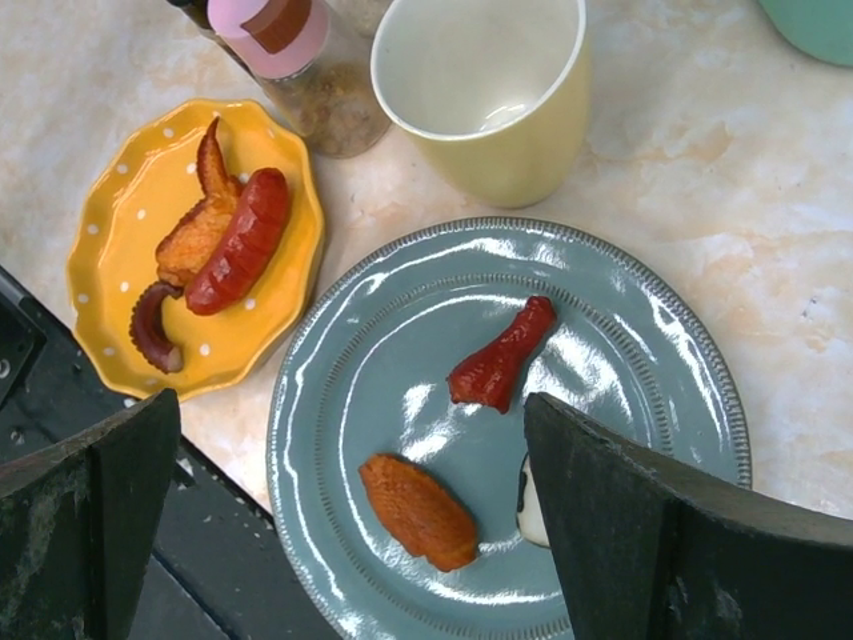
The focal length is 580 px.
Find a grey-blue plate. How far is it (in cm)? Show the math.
Pixel: (627, 346)
Opposite edges: (267, 428), (747, 428)
Size in the image = 747 - 267 = 480 px
Real size ≈ 22.1 cm
Depth = focal length * real size / size in the image = 580 * 22.1 / 480 = 26.7 cm
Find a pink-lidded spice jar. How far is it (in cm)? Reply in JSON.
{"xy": [265, 34], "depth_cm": 25.3}
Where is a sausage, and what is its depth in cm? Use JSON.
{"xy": [241, 240], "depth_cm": 32.4}
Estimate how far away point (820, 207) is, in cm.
24.5
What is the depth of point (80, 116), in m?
0.455
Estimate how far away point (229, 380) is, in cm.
32.2
